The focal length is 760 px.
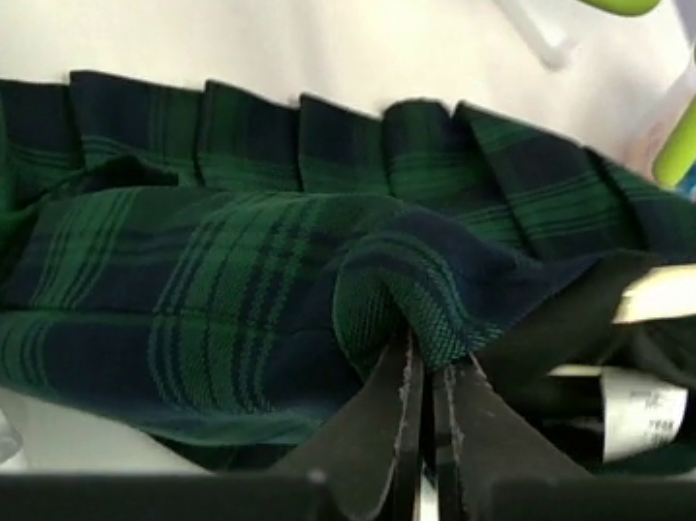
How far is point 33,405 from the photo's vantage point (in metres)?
0.360

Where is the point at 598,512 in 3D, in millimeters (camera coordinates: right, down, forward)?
(11, 11, 32)

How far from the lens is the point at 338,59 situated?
0.542 meters

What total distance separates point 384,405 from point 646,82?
77.3 cm

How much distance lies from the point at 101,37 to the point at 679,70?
652 mm

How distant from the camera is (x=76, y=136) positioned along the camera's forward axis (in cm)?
41.0

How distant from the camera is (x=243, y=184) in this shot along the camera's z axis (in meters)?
0.452

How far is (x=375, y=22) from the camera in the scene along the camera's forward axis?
577 millimetres

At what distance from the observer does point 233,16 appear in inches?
19.90

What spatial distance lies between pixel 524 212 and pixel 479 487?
15.99 inches

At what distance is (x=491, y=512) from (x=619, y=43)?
2.698ft

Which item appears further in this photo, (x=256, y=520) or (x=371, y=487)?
(x=371, y=487)

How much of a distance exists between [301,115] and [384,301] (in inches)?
14.48

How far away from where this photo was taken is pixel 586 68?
0.718 m

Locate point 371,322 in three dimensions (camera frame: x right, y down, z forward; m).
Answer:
(0.005, 0.012, 0.144)

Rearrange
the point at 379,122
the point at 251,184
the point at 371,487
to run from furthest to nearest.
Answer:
the point at 379,122 → the point at 251,184 → the point at 371,487

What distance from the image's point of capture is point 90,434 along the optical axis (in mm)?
368

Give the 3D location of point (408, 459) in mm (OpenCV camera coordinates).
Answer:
(7, 23, 86)

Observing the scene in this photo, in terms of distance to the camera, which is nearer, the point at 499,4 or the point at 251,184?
the point at 251,184

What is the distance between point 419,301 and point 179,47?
388 mm

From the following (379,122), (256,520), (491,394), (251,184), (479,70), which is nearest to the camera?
(256,520)

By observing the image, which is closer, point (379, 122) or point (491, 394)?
point (491, 394)

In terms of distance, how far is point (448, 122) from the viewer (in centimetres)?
54.2
